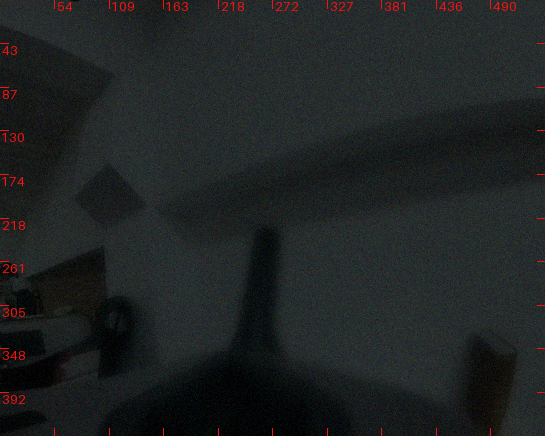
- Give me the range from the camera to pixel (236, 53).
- 25.5 inches
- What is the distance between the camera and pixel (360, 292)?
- 21.2 inches
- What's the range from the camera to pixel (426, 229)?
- 19.8 inches
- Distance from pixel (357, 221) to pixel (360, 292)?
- 7.6 inches
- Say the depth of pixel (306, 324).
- 22.6 inches
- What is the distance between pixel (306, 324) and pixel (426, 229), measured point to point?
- 16.5 inches
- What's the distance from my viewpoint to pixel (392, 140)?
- 20.1 inches
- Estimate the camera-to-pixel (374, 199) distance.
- 22.5 inches
